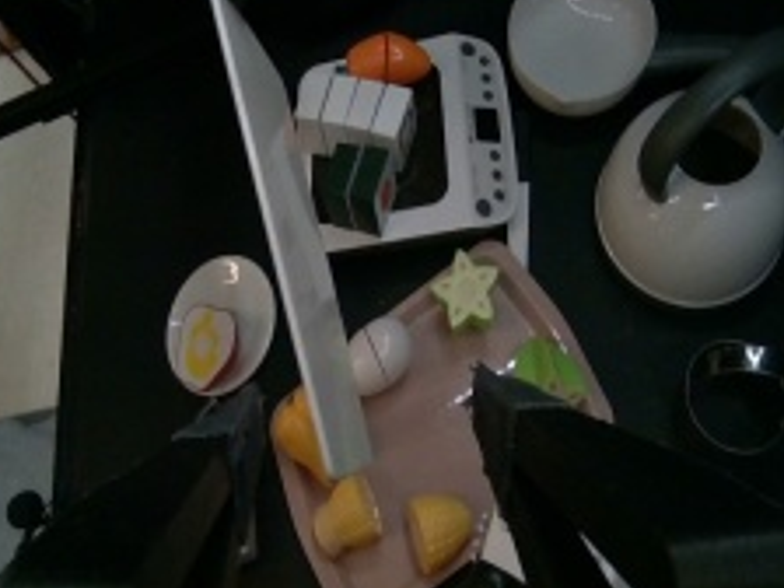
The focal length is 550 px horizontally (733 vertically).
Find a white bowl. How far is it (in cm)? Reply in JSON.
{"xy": [582, 33], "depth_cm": 46.0}
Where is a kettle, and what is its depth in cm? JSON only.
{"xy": [694, 190], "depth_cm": 34.9}
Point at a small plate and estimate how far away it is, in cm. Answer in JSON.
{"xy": [236, 288], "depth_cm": 47.9}
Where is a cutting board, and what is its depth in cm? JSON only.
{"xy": [421, 418], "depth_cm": 40.7}
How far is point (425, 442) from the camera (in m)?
0.401
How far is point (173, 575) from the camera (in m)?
0.086
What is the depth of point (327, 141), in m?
0.440
